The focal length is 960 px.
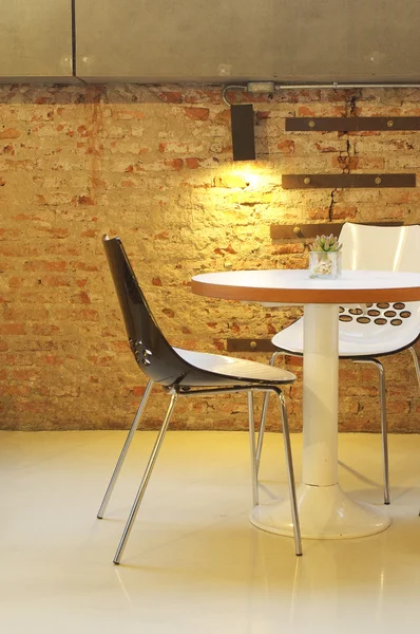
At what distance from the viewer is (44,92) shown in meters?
4.65

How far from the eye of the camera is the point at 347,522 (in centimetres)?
313

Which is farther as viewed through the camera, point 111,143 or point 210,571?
point 111,143

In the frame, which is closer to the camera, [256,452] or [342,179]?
[256,452]

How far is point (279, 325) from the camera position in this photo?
4.70 m

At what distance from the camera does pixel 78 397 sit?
4746 mm

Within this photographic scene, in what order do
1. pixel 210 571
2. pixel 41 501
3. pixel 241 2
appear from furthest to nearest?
pixel 241 2, pixel 41 501, pixel 210 571

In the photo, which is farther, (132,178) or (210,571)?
(132,178)

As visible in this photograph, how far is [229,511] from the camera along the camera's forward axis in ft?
11.1

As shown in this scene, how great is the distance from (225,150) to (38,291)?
3.75ft

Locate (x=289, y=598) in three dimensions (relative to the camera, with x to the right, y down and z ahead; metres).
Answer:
(0.21, 0.75, 2.56)

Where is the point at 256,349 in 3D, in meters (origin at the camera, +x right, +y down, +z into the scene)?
(0.23, 0.16, 4.70)

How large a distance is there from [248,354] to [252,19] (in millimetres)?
1575

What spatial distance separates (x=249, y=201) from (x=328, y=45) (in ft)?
2.65

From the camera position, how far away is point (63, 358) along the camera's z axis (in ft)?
15.5

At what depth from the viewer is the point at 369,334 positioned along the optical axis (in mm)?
3811

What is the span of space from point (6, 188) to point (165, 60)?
1.00 metres

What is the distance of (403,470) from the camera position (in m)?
4.00

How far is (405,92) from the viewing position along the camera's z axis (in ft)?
15.0

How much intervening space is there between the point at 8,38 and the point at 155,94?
728 millimetres

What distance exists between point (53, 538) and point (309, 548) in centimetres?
82

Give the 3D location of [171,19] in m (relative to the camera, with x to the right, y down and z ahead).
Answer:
(-0.18, -1.36, 4.39)

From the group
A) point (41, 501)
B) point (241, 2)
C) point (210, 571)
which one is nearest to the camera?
point (210, 571)
